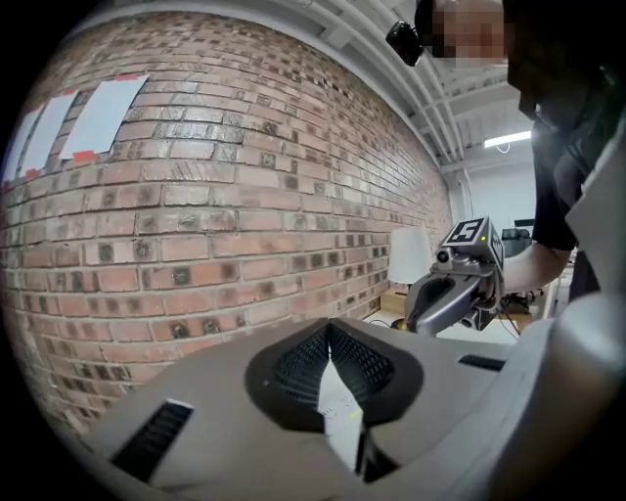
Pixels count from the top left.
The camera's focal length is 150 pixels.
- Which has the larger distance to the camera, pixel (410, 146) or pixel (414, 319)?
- Pixel (410, 146).
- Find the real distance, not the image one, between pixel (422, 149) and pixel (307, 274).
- About 2.136 metres.
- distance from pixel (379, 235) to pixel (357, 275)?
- About 0.240 metres.
